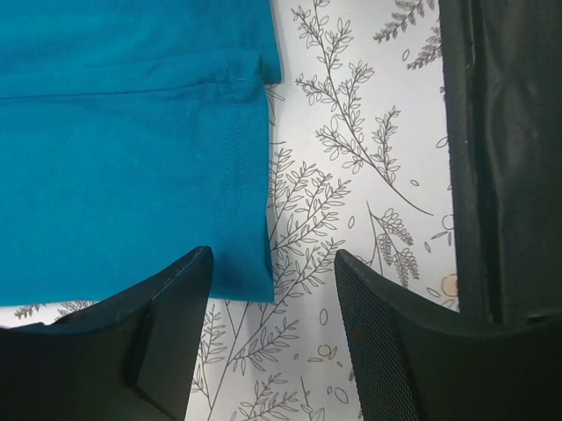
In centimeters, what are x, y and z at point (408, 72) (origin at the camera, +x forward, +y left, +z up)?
(15.5, -6.1, 6.4)

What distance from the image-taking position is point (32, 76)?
17.3 centimetres

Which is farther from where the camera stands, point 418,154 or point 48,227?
point 48,227

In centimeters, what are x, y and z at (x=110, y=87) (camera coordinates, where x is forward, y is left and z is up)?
(16.9, 8.1, 6.3)

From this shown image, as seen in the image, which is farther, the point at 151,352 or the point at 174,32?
the point at 174,32

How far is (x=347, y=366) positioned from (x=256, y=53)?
15.3 cm

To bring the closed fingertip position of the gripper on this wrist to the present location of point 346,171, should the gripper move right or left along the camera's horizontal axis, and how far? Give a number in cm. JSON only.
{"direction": "right", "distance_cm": 3.5}

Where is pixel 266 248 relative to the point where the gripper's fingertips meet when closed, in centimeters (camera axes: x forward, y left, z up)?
(1.5, 0.2, 0.1)

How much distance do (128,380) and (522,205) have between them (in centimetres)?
16.8

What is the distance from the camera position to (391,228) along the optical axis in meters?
0.159

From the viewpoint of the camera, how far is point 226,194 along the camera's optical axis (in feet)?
0.543

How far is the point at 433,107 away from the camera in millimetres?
155

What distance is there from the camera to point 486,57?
151mm

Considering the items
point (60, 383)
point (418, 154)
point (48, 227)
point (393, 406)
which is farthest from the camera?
point (48, 227)

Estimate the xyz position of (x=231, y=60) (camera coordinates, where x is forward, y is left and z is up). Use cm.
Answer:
(16.0, 2.0, 7.1)

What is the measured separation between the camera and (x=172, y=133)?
0.166 metres

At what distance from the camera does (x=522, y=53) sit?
0.489ft

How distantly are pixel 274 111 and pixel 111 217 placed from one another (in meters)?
0.097

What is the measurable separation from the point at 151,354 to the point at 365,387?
60 mm

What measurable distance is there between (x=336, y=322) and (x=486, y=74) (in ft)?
0.431

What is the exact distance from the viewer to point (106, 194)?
0.172 meters

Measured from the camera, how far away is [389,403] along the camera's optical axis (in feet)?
0.253

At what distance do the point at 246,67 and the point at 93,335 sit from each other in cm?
13.6

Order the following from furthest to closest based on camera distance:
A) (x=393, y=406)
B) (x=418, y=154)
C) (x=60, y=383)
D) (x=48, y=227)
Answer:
(x=48, y=227) → (x=418, y=154) → (x=393, y=406) → (x=60, y=383)

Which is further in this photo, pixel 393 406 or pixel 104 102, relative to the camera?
pixel 104 102

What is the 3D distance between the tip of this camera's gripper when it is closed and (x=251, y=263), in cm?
1.8

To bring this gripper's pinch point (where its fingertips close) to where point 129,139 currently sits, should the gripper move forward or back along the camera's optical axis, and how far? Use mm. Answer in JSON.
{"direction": "forward", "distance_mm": 20}
